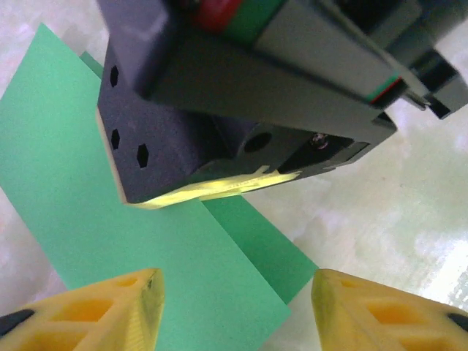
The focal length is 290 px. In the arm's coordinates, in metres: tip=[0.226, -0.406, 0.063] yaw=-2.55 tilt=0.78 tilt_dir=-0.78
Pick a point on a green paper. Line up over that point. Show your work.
Green paper: at (287, 268)
Going straight down, the gripper lands at: (256, 260)
Offset right in the picture ≈ 0.014 m
Offset up in the picture ≈ -0.004 m
Picture right, in the arm's axes = (cos(yaw), sin(yaw)) = (cos(-2.55), sin(-2.55)) = (-0.830, -0.558)
Picture up, in the arm's axes = (-sin(yaw), cos(yaw)) = (0.558, -0.830)
Move = offset right · picture right + offset up · picture up = 0.014 · (-0.830, -0.558) + (-0.004) · (0.558, -0.830) = (-0.014, -0.004) m
New position = tip + move = (0.226, -0.406) + (-0.014, -0.004) = (0.212, -0.410) m
Length of the move = √((-0.014)² + (-0.004)²) = 0.015 m
Lined up before the move (within 0.02 m)? 0.015 < 0.02, so yes
